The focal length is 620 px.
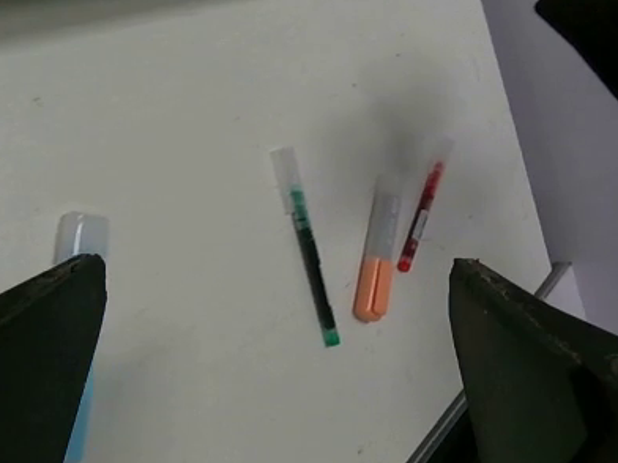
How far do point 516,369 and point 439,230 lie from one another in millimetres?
460

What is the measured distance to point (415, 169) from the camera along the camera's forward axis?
538 millimetres

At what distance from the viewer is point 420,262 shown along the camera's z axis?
1.743 feet

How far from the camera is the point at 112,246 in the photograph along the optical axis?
31.9 cm

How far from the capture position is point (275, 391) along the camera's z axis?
1.309 ft

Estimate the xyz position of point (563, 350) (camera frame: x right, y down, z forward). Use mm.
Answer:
(36, 17, 90)

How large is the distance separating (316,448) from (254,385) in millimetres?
75

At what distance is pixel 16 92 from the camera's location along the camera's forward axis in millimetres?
287

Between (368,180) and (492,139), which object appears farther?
(492,139)

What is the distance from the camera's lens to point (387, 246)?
0.484 meters

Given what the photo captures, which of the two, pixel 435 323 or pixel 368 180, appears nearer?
pixel 368 180

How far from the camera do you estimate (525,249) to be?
690mm

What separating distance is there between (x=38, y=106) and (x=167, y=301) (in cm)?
12.3

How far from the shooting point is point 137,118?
1.101 feet

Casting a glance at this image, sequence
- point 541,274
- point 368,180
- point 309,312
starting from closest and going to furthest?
point 309,312 → point 368,180 → point 541,274

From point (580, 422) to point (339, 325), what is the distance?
1.213ft

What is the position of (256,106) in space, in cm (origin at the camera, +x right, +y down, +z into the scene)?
(-3.5, -8.2, 40.2)

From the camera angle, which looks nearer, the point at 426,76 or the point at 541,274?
the point at 426,76

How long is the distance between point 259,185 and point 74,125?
128mm

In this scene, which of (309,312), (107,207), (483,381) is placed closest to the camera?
(483,381)

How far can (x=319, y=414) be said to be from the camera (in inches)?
16.82

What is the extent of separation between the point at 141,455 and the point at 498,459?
25.4 cm

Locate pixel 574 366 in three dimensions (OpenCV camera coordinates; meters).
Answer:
(0.035, 0.018, 0.084)
